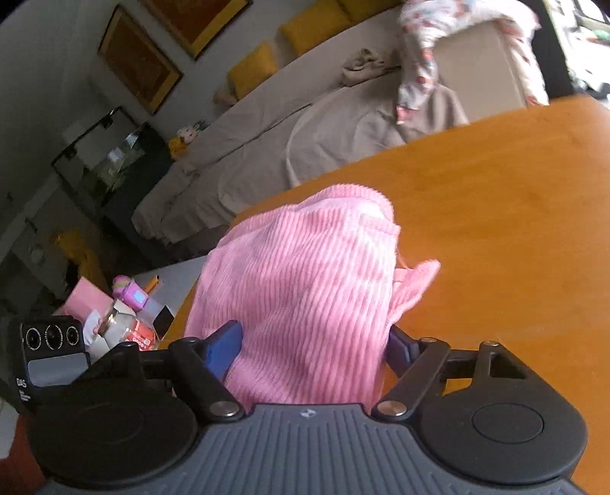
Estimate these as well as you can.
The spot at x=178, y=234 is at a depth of 1.9 metres.
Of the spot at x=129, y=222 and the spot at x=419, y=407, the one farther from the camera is the spot at x=129, y=222.
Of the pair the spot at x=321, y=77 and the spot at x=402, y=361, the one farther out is the spot at x=321, y=77.
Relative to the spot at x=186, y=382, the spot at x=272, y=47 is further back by 1.3 metres.
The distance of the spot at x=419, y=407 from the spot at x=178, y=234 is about 2.1 metres.
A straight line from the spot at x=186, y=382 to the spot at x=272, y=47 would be 1.9 metres long.
